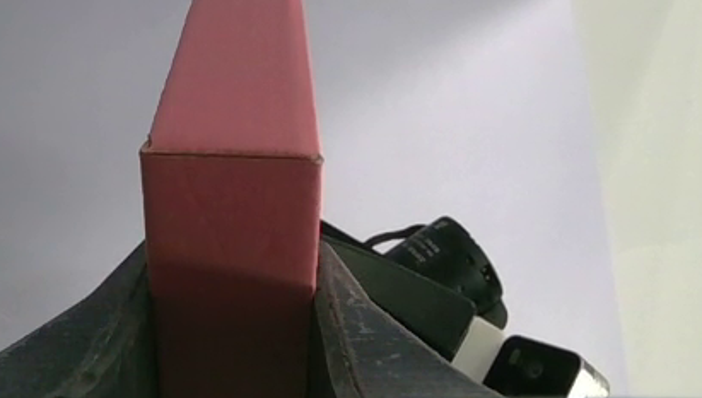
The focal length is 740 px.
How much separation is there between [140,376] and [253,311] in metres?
0.02

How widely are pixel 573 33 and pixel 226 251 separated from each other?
94.9cm

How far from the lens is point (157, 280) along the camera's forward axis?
4.33 inches

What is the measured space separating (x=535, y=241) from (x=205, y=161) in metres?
0.87

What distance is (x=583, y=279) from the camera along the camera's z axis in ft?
3.13

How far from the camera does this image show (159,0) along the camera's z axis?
31.25 inches

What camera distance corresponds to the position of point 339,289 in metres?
0.11

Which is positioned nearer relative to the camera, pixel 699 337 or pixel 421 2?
pixel 421 2

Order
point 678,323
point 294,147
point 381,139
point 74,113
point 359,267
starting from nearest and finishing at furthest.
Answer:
point 294,147 → point 359,267 → point 74,113 → point 381,139 → point 678,323

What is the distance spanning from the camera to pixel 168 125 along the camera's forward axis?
104 millimetres

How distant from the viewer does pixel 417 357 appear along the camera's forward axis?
0.09m

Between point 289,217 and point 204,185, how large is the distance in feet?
0.04

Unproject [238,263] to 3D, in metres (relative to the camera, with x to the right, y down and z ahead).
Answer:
(-0.017, 0.010, 0.109)

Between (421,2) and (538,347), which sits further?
(421,2)

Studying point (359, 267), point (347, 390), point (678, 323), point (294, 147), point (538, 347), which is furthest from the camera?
point (678, 323)

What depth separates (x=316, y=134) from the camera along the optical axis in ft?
0.35

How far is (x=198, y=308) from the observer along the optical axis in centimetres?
11.4

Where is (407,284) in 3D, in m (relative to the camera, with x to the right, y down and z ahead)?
(0.022, 0.034, 0.304)

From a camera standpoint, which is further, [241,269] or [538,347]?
[538,347]

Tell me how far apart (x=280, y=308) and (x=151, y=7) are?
2.438 feet

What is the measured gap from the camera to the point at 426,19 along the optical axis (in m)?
0.91

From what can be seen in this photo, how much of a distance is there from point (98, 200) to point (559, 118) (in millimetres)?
577

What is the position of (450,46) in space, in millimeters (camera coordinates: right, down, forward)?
(119, -187, 916)
